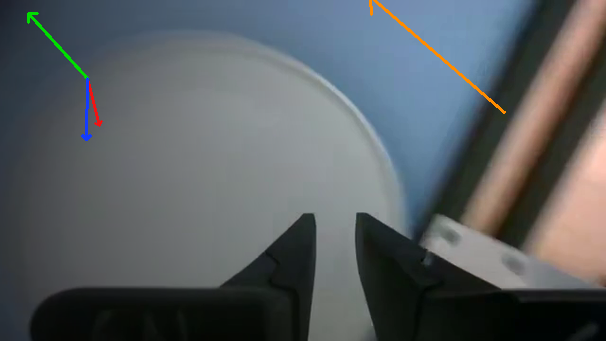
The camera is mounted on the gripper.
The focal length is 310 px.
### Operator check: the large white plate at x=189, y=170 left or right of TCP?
left

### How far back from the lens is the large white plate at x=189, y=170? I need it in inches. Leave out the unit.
8.6

